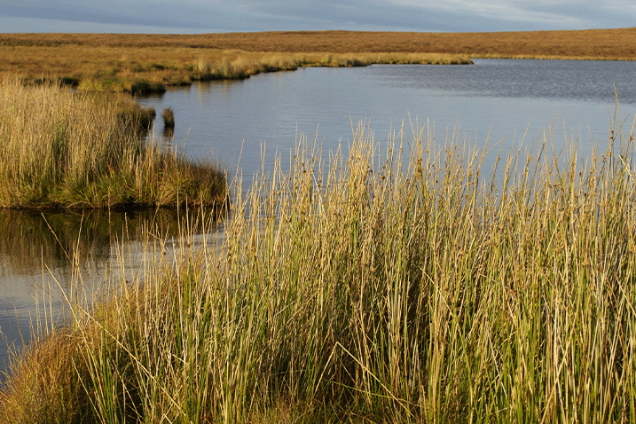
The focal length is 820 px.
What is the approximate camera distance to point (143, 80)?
3240 centimetres

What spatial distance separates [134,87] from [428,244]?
27.8 meters

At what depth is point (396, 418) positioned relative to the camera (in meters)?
3.56

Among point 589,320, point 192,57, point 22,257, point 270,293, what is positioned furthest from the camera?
point 192,57

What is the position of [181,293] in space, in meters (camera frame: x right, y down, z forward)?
(-0.67, 0.40, 3.99)

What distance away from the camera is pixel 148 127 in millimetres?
19602

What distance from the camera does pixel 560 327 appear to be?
3423 mm

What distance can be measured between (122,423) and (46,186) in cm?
823

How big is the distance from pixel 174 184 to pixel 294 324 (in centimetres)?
772

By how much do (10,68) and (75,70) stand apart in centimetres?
361

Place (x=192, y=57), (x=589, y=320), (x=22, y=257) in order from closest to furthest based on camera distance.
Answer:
(x=589, y=320)
(x=22, y=257)
(x=192, y=57)

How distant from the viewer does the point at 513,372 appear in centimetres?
377

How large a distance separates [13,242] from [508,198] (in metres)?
6.77

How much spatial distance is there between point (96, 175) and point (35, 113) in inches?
49.8

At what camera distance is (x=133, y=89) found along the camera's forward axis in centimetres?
3086

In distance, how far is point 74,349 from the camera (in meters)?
4.31

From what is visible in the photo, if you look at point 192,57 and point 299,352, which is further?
point 192,57

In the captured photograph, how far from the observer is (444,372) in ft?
12.9

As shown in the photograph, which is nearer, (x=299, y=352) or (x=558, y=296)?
(x=558, y=296)

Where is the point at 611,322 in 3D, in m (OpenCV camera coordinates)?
(1.29, 0.49, 3.61)

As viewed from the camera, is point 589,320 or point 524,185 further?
point 524,185

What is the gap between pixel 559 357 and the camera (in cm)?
356

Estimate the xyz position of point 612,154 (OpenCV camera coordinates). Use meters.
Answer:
(1.51, -0.29, 4.25)
